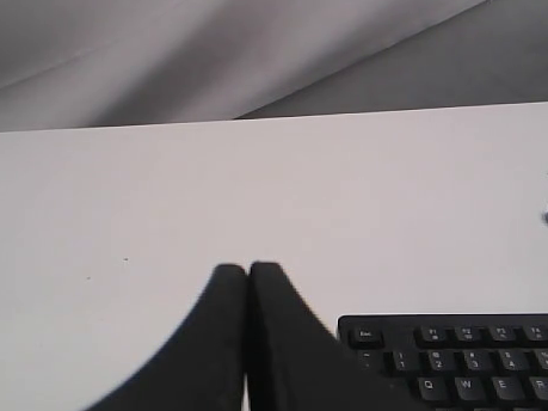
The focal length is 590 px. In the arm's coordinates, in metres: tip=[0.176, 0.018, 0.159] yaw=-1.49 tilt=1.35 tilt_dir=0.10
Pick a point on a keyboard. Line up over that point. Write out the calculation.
Keyboard: pixel (535, 381)
Spot straight below the gripper: below the image
Error right in the image ≈ 0.147 m
Error up in the image ≈ 0.125 m
Image right, in the arm's axes = (cos(yaw), sin(yaw)) = (cos(-1.49), sin(-1.49)) = (0.081, -0.997)
Image up, in the arm's axes = (-sin(yaw), cos(yaw)) = (0.997, 0.081)
Move = error right × image right + error up × image up = 0.147 × (0.081, -0.997) + 0.125 × (0.997, 0.081) = (0.137, -0.136) m
Target = tip + move = (0.176, 0.018) + (0.137, -0.136) = (0.313, -0.118) m
Distance to move = √(0.137² + (-0.136)²) = 0.193 m
Already lined up (within 0.02 m)? 0.193 ≥ 0.02, so no
